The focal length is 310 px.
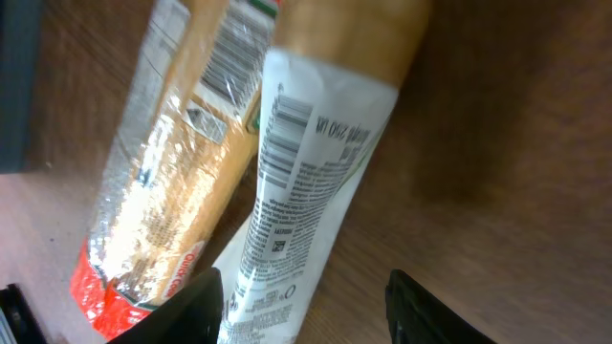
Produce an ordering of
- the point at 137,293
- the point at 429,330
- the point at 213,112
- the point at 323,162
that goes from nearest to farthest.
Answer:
1. the point at 429,330
2. the point at 323,162
3. the point at 213,112
4. the point at 137,293

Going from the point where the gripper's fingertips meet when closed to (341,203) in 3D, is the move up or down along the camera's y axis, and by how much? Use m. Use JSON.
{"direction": "up", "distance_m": 0.023}

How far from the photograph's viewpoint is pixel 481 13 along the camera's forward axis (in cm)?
10.9

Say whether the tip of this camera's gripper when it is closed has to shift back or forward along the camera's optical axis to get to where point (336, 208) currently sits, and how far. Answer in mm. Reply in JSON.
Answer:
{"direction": "forward", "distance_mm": 21}

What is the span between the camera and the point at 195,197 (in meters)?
0.156

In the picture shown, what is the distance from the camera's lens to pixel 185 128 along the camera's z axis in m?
0.146

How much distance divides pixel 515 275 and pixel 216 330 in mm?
103

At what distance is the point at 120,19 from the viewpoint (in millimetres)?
223

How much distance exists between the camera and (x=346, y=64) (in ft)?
0.306

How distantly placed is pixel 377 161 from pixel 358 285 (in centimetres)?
5.7

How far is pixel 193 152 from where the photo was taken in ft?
0.485

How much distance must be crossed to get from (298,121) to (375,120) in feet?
0.082

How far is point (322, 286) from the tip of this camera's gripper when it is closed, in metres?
0.061

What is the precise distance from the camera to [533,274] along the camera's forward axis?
106mm

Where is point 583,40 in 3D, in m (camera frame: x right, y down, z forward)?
(0.087, -0.041, 0.096)

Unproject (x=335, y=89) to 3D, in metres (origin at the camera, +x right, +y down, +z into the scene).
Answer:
(0.010, -0.024, 0.093)

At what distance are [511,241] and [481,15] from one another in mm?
81

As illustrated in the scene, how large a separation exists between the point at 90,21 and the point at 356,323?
290mm

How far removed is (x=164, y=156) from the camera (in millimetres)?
154

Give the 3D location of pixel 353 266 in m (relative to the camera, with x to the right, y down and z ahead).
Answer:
(0.023, 0.043, 0.141)

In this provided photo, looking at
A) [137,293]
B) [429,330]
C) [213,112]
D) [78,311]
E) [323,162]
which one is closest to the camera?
[429,330]

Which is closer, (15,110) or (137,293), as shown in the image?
(137,293)

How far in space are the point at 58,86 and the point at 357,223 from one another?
0.990ft

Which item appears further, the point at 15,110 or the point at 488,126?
the point at 15,110

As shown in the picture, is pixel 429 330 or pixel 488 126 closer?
pixel 429 330

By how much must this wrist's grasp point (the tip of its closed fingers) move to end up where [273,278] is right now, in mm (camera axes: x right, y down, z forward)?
(-11, 3, 15)

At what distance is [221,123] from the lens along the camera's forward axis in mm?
141
